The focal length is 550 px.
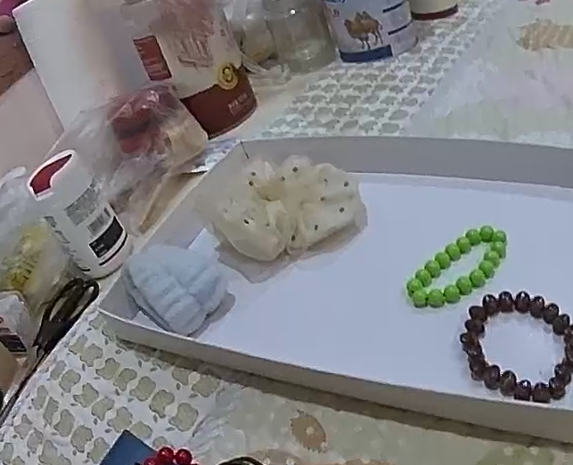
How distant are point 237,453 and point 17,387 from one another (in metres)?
0.231

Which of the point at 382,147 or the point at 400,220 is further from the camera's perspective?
the point at 382,147

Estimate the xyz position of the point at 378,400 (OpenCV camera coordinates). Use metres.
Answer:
(0.045, 0.084, 0.262)

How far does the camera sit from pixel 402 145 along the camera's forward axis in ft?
1.357

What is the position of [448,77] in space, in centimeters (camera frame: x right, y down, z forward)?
(16.3, -16.9, 54.7)

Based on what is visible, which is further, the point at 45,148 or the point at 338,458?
the point at 45,148

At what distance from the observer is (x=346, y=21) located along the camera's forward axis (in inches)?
24.55

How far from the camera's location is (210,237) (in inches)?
17.72

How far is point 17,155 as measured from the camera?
0.556 m

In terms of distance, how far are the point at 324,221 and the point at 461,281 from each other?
10.8cm

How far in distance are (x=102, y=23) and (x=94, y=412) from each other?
0.417 metres

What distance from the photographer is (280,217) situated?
1.241 ft

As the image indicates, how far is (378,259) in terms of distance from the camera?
1.170 ft

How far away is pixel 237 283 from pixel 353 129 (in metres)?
0.209

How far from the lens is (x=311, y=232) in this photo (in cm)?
37.4

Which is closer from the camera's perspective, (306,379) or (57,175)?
(306,379)

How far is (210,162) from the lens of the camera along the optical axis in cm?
56.3

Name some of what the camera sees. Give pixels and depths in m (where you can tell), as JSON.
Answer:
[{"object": "light blue scrunchie", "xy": [175, 293], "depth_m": 0.353}, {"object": "dark brown bead bracelet", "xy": [519, 346]}, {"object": "cream scrunchie", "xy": [286, 208], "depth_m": 0.386}, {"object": "green bead bracelet", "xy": [455, 268]}, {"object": "paper roll", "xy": [63, 35], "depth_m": 0.522}]
